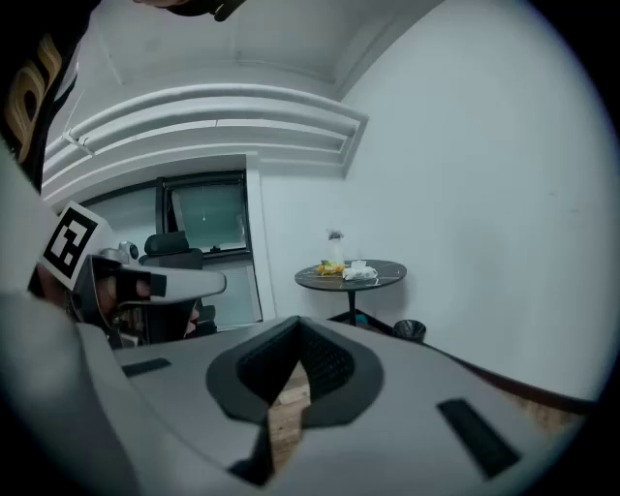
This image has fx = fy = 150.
Which one's nearer, the point at (361, 264) or the point at (247, 249)?
the point at (361, 264)
Range to the point at (404, 224)?
0.95 m
Give me the depth of the point at (269, 252).
1.22 m
Give the depth of the point at (266, 133) relative to the camera.
1.14 m
